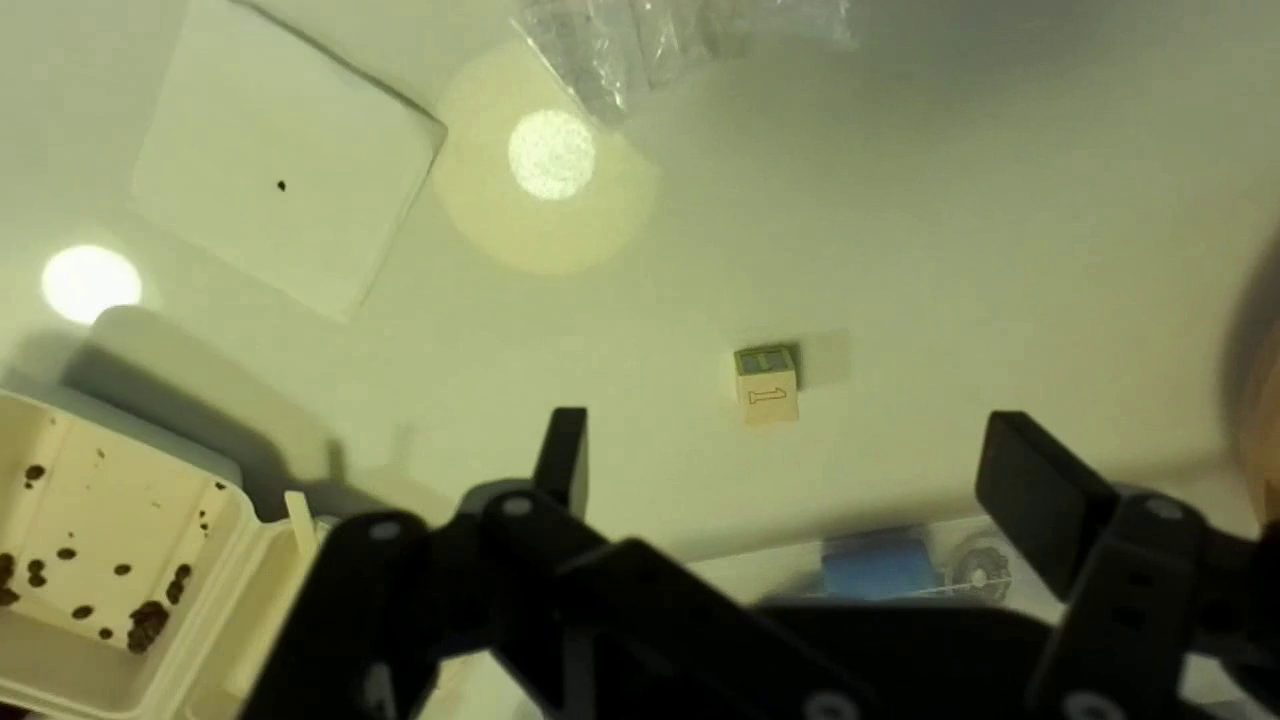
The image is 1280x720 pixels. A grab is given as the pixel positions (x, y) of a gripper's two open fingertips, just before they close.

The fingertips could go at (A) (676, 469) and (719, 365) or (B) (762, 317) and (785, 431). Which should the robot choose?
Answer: B

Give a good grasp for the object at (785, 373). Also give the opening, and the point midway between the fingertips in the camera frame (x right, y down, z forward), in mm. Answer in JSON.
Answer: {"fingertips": [[715, 383], [811, 374]], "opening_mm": 52, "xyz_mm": [64, 8, 398]}

